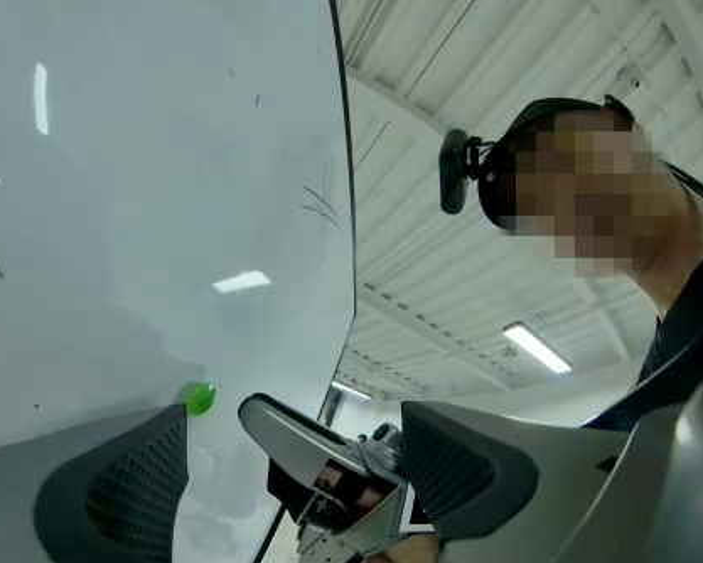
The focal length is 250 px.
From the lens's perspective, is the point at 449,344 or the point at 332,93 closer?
the point at 332,93

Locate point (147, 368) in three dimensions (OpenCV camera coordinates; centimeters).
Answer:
(-14.5, 6.5, 14.2)

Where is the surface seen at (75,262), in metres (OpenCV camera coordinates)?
(-0.141, -0.011, 0.084)

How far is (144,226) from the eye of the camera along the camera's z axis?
12.4 cm

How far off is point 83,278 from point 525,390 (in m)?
4.12

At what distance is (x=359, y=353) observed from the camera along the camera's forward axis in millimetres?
3868

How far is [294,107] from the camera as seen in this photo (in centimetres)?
27.0

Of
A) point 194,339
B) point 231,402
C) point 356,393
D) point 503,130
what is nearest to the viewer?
point 194,339

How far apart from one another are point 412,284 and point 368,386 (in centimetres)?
269.2

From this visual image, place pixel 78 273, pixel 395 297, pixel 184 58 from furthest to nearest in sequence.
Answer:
pixel 395 297 → pixel 184 58 → pixel 78 273

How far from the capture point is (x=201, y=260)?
0.18 m

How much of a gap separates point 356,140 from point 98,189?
182.3 cm

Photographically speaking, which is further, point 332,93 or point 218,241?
point 332,93

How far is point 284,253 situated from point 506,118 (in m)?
1.69

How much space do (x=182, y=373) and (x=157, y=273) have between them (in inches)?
3.73

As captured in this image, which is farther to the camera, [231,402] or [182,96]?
[231,402]

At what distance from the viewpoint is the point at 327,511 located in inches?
5.93

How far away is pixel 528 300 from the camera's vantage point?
2.29 metres

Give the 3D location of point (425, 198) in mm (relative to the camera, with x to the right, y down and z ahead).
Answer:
(562, -617, 1861)

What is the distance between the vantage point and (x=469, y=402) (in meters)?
3.66

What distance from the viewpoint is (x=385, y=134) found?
157.2 cm

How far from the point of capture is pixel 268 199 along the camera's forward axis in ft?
0.86

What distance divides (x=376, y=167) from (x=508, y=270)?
56.07 inches
